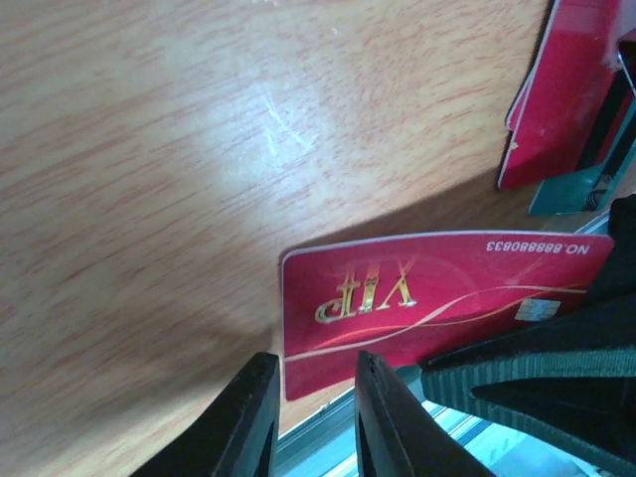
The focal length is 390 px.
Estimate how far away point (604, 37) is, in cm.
10.1
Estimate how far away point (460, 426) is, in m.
0.19
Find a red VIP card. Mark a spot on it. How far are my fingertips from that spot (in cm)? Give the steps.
Where the fingertips would meet: pixel (317, 373), depth ≈ 9.5 cm
Red VIP card: pixel (427, 293), depth ≈ 10.6 cm
Forward = object depth - fingertip depth = 10.6 - 9.5 = 1.1 cm
Right of the fingertips ≈ 3.0 cm
Down from the fingertips ≈ -1.8 cm
Distance = √(forward² + right² + down²) = √(1.1² + 3.0² + (-1.8)²) = 3.7 cm
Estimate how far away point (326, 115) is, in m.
0.07
